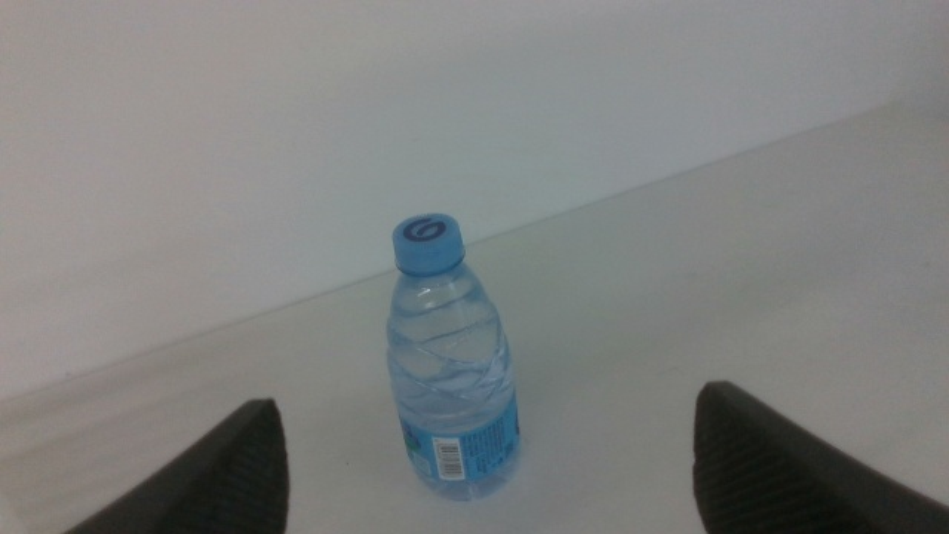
Operator: What's the z-distance of the bottle from the camera? (Unit: millimeters) Roughly is fine. Return JSON.
Robot: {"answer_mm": 319}
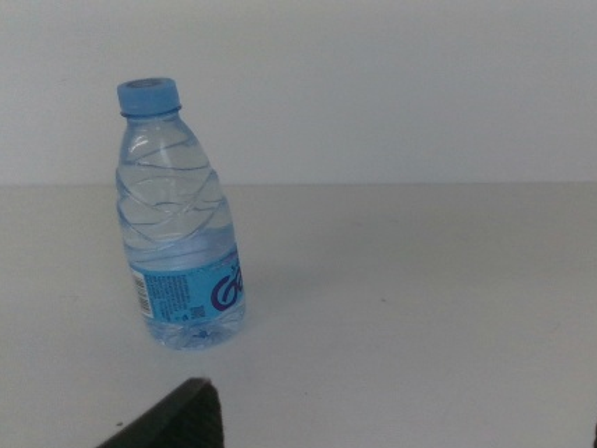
Operator: What's the z-distance of the bottle from the camera? (Unit: millimeters) Roughly is fine. Return JSON.
Robot: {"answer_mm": 364}
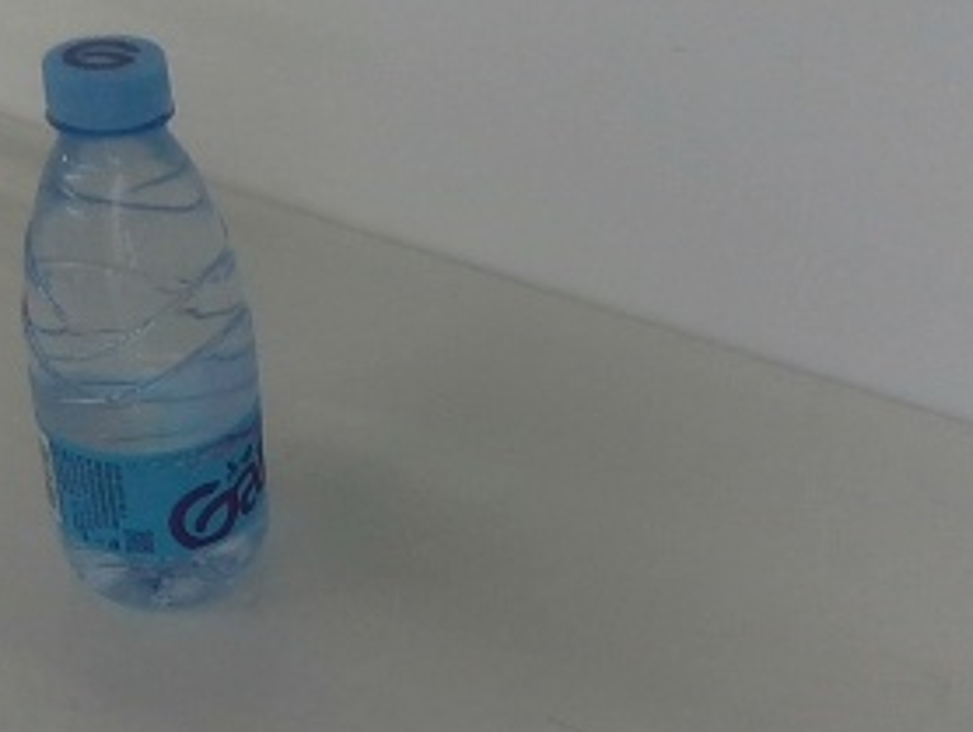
Operator: What's the z-distance of the bottle from the camera? (Unit: millimeters) Roughly is fine. Return JSON.
Robot: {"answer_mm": 420}
